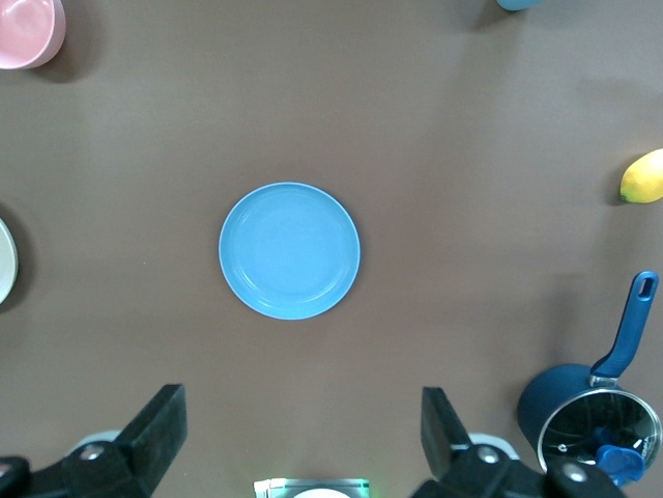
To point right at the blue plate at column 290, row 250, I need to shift 48 mm left and 11 mm up.
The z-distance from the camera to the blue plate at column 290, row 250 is 583 mm.
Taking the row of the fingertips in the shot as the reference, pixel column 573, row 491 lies below it.
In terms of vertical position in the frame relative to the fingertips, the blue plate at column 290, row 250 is further up.
